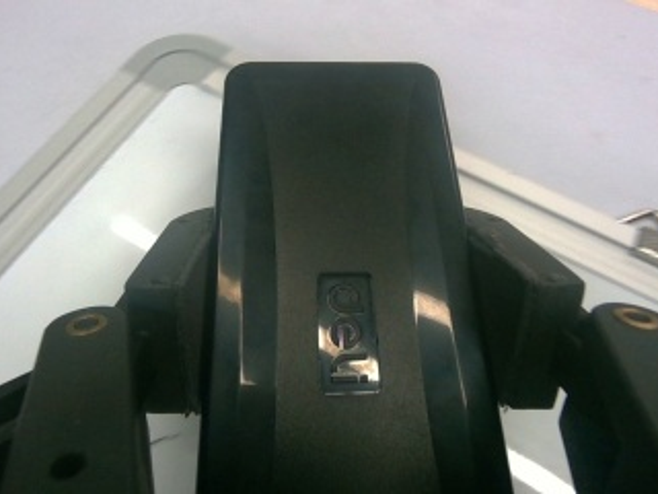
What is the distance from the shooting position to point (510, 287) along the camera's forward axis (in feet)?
0.245

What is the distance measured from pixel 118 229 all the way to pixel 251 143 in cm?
5.2

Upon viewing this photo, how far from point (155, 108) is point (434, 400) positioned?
0.112 m

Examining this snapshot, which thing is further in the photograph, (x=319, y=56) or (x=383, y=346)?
(x=319, y=56)

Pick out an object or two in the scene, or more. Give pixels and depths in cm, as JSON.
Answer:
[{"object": "black eraser", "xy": [340, 256], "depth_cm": 8.0}]

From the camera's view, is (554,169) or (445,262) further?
(554,169)

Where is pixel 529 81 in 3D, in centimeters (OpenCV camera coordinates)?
(7.0, -5.8, 16.1)

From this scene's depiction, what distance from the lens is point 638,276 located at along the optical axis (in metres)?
0.123

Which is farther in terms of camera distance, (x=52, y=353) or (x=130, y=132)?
(x=130, y=132)

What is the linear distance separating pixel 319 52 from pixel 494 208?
0.278ft

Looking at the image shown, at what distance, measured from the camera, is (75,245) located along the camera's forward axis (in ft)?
0.373

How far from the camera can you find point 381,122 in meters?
0.092

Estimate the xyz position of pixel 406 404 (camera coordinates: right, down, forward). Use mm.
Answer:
(12, 25, 71)

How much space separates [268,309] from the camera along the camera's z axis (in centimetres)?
7.6

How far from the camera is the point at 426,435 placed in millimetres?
70

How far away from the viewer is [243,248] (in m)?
0.080

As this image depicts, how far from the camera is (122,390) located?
0.053m

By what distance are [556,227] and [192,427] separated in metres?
0.107
